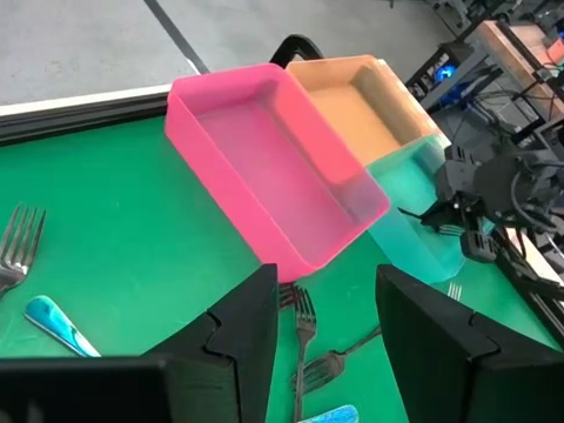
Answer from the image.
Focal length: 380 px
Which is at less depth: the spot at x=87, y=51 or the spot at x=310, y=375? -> spot at x=310, y=375
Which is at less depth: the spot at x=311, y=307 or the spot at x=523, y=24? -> spot at x=311, y=307
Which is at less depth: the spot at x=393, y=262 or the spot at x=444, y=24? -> spot at x=393, y=262
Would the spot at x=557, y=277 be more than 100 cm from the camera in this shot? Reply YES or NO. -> NO
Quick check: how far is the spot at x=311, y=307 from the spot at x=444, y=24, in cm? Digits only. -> 481.0
